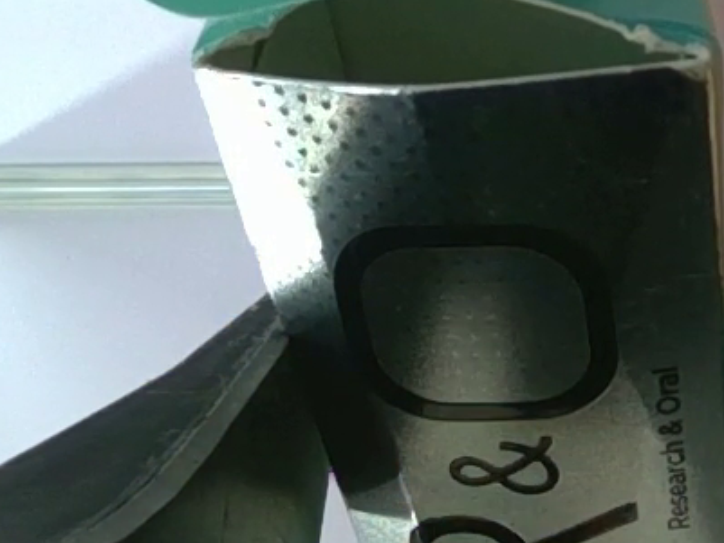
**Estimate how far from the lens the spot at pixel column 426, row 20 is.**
3.9 inches

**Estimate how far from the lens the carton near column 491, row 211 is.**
4.0 inches

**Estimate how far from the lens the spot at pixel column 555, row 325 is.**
4.3 inches

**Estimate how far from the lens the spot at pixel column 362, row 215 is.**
4.2 inches

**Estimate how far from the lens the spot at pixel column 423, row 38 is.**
3.9 inches

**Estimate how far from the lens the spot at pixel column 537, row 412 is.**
4.6 inches

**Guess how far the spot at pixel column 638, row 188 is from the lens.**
3.8 inches

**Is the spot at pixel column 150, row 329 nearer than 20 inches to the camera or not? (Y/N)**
N

